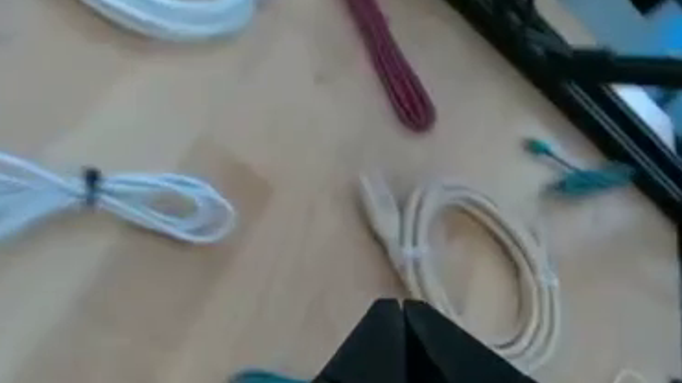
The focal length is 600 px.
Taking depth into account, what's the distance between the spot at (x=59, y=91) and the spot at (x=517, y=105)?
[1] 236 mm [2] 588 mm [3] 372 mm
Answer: [3] 372 mm
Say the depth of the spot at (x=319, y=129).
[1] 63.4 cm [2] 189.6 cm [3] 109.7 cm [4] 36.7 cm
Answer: [4] 36.7 cm
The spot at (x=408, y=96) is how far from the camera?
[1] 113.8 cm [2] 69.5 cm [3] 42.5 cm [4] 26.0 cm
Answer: [3] 42.5 cm
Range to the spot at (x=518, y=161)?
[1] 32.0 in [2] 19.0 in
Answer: [2] 19.0 in
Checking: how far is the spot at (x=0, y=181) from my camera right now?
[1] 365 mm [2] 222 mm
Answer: [2] 222 mm
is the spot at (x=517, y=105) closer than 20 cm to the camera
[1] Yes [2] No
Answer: [2] No
